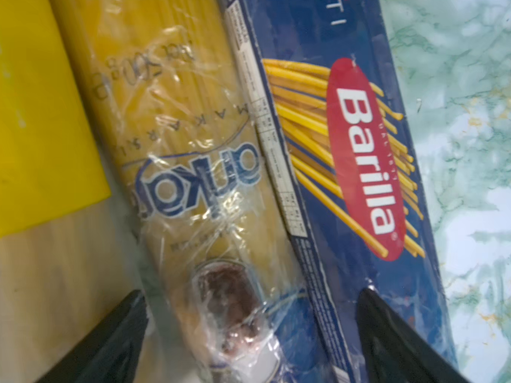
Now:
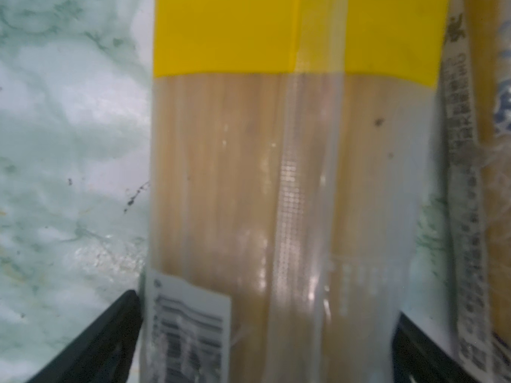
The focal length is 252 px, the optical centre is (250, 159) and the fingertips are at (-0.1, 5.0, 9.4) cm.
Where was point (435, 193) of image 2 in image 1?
[141, 258]
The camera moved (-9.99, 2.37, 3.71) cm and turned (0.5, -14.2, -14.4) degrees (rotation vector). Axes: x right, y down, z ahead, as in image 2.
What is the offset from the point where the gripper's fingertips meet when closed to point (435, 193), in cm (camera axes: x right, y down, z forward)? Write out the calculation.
In image 1: (141, 258)
Lens distortion: small
Without the rotation = (141, 258) rotated by (-0.5, 14.2, 14.4) degrees = (189, 232)
Parallax in x = 189 - 435 = -246 px
Pixels from centre = 189 - 250 = -61 px
Depth = (focal length * move right - pixels from centre * move ahead) / parallax = (252 * (-9.99) - (-61) * 3.71) / (-246) = (-2517.48 - (-226.31)) / (-246) = -2291.17 / (-246) = 9.3 cm
Right of the camera = (x - centre x) * depth / focal length = (435 - 250) * 9.3 / 252 = 6.8 cm
Down from the camera = (y - centre y) * depth / focal length = (193 - 159) * 9.3 / 252 = 1.3 cm
Offset = (right, down, depth) - fingertips = (6.8, 1.3, 9.3) - (-0.1, 5.0, 9.4) = (6.9, -3.7, -0.1) cm
Between the fingers? no
